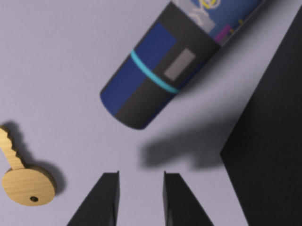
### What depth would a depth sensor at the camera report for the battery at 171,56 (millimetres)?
70

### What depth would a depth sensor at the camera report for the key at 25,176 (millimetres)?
113

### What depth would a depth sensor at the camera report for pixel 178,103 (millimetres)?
100

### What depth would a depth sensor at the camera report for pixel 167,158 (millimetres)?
113

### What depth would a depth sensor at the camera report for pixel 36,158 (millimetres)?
113

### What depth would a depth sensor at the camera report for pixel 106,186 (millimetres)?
96

